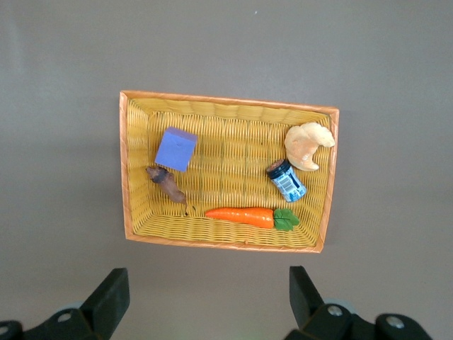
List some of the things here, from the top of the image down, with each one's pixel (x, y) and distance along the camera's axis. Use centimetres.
1. yellow wicker basket: [238, 139], 55.5 cm
2. croissant: [301, 142], 50.4 cm
3. blue block: [176, 149], 49.4 cm
4. blue can: [280, 173], 52.6 cm
5. orange toy carrot: [263, 217], 55.5 cm

